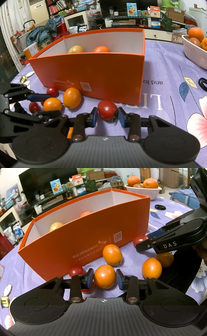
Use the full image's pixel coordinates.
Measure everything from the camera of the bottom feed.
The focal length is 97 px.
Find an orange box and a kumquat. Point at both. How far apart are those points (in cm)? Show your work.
Orange box: at (90, 235), depth ~ 16.5 cm
Kumquat: at (104, 276), depth ~ 13.6 cm
Offset across the image ~ 6.8 cm
Depth offset = 16.5 - 13.6 = 2.9 cm
Distance = sqrt(offset across the image**2 + depth offset**2) = sqrt(6.8**2 + 2.9**2) = 7.4 cm
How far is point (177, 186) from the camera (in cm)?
263.5
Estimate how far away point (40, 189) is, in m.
1.12
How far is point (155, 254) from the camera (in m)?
0.19
